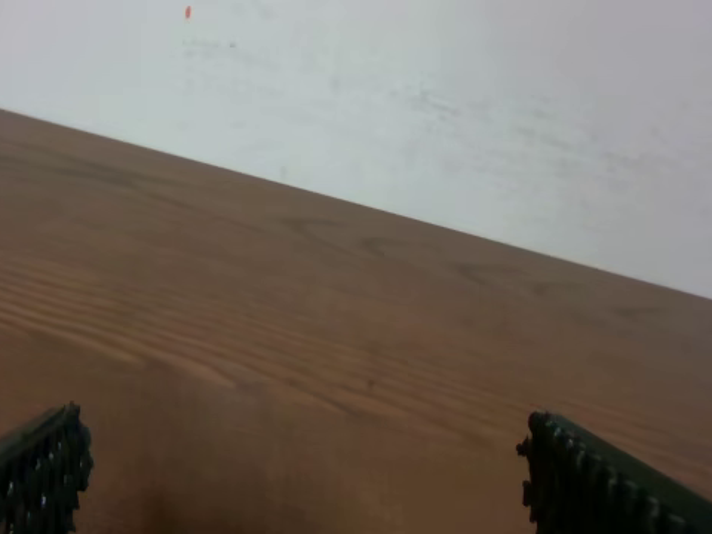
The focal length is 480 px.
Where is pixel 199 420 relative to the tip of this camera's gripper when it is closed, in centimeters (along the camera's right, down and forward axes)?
(-8.5, 5.8, 18.6)

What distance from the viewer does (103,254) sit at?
38.3cm

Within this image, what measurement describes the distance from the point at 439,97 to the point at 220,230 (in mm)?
292

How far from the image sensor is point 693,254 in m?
0.668

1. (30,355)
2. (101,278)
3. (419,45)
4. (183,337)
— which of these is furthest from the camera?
(419,45)

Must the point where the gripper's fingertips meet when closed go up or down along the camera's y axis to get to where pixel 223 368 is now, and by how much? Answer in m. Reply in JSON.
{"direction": "down", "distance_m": 0.035}

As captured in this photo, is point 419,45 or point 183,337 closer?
point 183,337

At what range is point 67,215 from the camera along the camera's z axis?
414 mm

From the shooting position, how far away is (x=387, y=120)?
0.570 meters

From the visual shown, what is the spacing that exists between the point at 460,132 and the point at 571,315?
24.1 cm

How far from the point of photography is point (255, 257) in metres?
0.447

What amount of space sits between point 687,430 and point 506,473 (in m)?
0.203

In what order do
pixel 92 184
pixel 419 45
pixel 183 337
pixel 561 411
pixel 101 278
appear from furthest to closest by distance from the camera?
1. pixel 419 45
2. pixel 92 184
3. pixel 561 411
4. pixel 101 278
5. pixel 183 337

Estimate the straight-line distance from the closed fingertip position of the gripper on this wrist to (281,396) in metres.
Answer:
0.231

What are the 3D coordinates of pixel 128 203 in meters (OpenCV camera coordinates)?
(-0.227, -0.063, 0.462)

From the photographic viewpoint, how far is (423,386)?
1.206 ft

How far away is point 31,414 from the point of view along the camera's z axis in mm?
249

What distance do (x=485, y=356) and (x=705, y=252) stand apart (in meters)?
0.432

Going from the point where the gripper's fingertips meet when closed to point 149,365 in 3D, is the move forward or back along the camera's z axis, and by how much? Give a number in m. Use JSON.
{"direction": "forward", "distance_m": 0.208}

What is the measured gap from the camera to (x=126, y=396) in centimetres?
27.9

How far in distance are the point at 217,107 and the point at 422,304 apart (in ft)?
1.089

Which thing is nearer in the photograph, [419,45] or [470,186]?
[419,45]

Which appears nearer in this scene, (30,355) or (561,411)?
(30,355)

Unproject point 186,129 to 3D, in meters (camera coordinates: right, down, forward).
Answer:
(-0.207, -0.167, 0.570)

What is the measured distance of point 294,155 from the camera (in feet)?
1.930

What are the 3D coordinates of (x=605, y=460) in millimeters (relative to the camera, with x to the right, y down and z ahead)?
(38, 30, 76)

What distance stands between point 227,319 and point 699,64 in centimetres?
56.7
